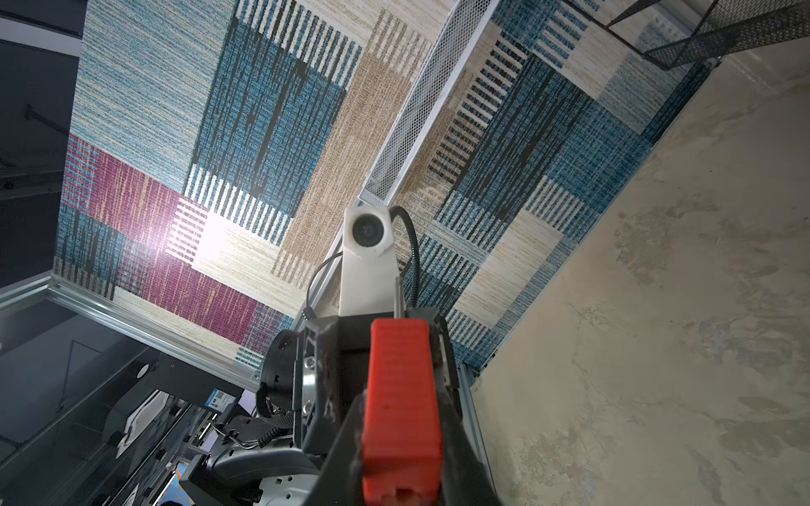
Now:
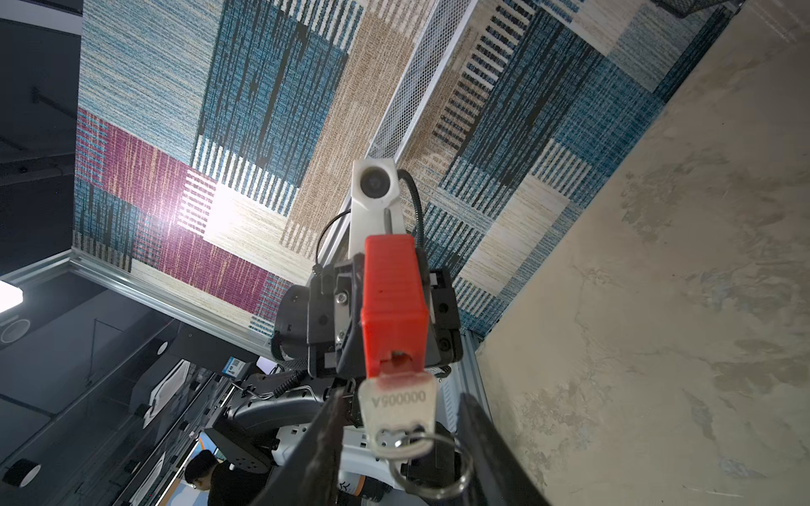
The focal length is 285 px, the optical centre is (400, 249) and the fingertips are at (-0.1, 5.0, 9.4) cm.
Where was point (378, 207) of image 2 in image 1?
[371, 255]
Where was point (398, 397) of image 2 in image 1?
out of view
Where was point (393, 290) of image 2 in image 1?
[401, 407]
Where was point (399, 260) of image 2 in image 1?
[410, 359]
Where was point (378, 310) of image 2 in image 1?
[383, 440]
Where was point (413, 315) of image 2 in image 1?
[426, 449]
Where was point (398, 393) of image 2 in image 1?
out of view
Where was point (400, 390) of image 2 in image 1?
out of view
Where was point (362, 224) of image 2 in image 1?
[354, 271]
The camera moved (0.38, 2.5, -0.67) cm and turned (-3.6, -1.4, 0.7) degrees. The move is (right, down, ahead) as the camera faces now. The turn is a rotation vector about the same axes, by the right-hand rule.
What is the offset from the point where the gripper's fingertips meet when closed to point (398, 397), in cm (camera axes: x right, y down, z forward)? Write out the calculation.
Same point in image 1: out of view, so can't triangulate
Estimated depth: about 8.6 cm
Right of the camera: about -0.1 cm
Down from the camera: about 4.2 cm
From the fingertips = (right, down, depth) - fingertips = (-0.1, 4.2, 8.6) - (-0.1, 5.0, 9.4) = (0.0, -0.8, -0.8) cm
Between the fingers? maybe
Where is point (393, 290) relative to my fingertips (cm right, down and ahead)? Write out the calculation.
Same point in image 1: (401, 407)
Lens distortion: small
Corrected for the turn = (401, 407) rotated by (3.6, 1.4, -0.7) degrees = (410, 384)
Parallax in y = 384 - 290 = 94 px
Pixels from centre = 384 - 249 = 135 px
Depth = (focal length * move down - pixels from centre * move ahead) / parallax = (285 * 2.5 - 135 * (-0.67)) / 94 = (712.5 - (-90.45)) / 94 = 802.95 / 94 = 8.5 cm
Right of the camera = (x - centre x) * depth / focal length = (393 - 400) * 8.5 / 285 = -0.2 cm
Down from the camera = (y - centre y) * depth / focal length = (290 - 249) * 8.5 / 285 = 1.2 cm
From the fingertips = (right, down, depth) - fingertips = (-0.2, 1.2, 8.5) - (-0.1, 5.0, 9.4) = (-0.1, -3.8, -0.9) cm
Between the fingers? no
